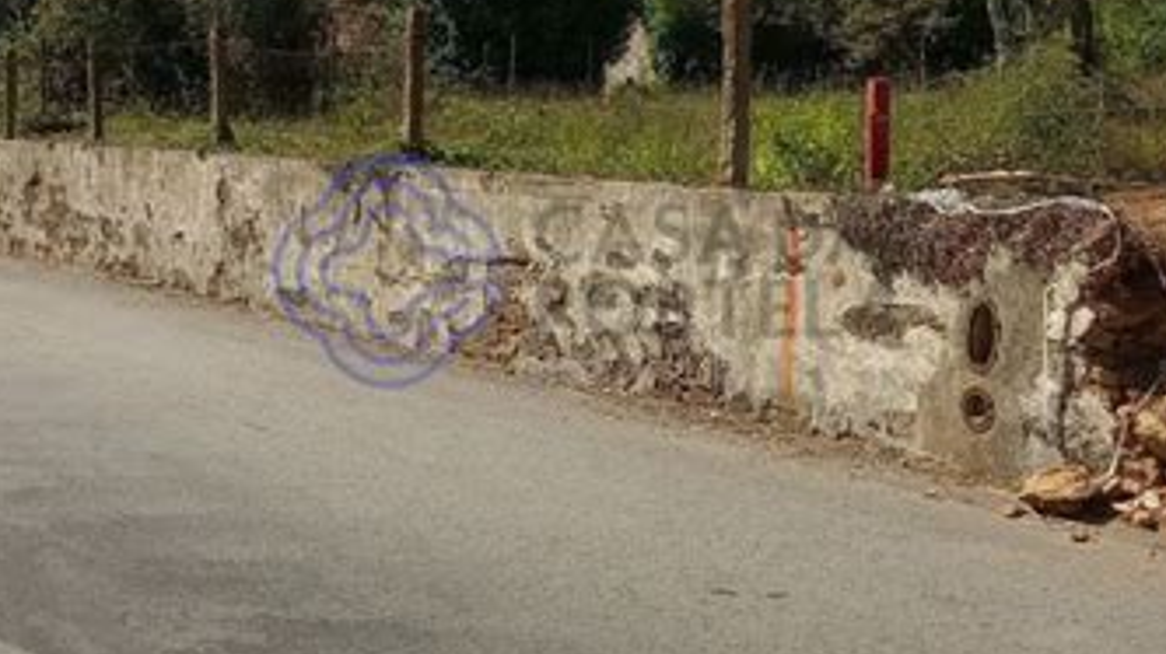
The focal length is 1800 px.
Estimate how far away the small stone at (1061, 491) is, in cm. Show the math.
Opposite edges: (1021, 485), (1105, 495)
Actual size: about 33.2 cm
Size in the image = sqrt((1105 - 1021)^2 + (495 - 485)^2) = 85 px
Depth = focal length * actual size / size in the image = 1800 * 33.2 / 85 = 703.1 cm
